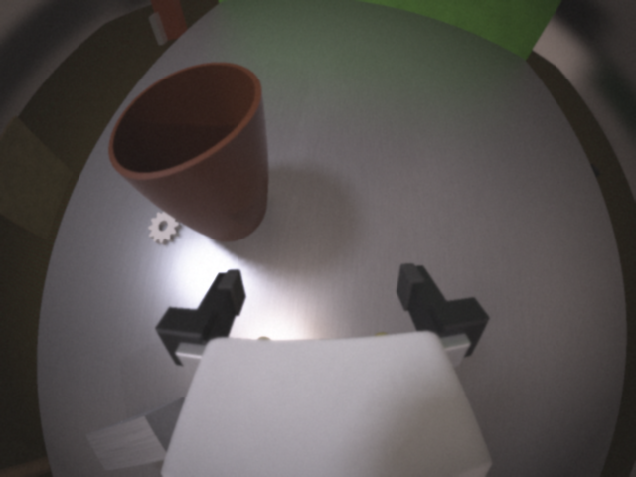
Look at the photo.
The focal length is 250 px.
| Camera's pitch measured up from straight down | 20° |
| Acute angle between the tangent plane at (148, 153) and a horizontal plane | 86° |
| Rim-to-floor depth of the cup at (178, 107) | 11.7cm |
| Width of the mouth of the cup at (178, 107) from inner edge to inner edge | 8.8cm |
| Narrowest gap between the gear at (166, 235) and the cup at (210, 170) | 1.6cm |
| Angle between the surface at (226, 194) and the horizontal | 87° |
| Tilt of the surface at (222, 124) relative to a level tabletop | 85° |
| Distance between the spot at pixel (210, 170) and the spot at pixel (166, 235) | 13.8cm |
